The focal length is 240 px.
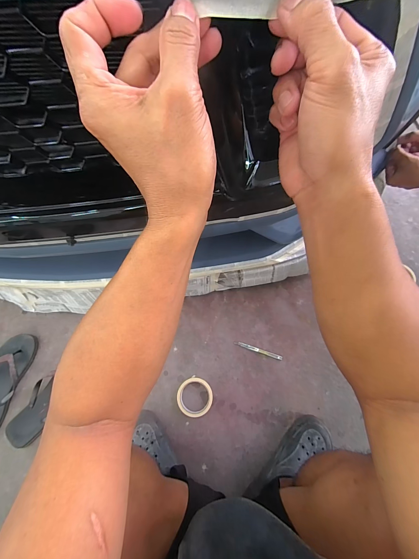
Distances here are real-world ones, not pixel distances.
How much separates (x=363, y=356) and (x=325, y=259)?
0.100 metres

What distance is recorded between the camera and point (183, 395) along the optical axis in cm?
67.1

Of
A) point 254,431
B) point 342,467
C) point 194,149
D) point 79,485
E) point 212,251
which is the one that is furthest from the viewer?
point 254,431

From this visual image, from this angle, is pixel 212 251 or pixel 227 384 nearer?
pixel 212 251

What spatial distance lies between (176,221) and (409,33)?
247 mm

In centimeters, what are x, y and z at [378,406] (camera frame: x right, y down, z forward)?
(16.4, 12.3, 23.4)

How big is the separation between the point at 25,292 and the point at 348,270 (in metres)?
0.739

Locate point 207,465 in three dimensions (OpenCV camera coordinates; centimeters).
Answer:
(-0.6, 47.9, 62.1)

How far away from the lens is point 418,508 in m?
0.174

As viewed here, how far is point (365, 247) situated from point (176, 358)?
620mm

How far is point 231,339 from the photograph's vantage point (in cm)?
72.4

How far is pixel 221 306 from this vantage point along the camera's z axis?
0.755 metres

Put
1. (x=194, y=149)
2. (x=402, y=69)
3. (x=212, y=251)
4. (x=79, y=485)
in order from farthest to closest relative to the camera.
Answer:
(x=212, y=251) > (x=402, y=69) > (x=79, y=485) > (x=194, y=149)

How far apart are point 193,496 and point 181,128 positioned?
1.930ft

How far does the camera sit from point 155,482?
1.167ft

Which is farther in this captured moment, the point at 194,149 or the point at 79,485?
the point at 79,485

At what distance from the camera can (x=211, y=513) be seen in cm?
31.3

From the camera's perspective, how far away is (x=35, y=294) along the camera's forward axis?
2.112 ft

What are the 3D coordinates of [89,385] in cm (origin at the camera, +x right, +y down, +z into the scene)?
(-9.7, 8.5, 19.5)

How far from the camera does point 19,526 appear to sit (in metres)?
0.158

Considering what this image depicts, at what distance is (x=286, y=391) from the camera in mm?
677

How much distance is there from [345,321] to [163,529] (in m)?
0.375

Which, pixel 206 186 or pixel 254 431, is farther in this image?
pixel 254 431
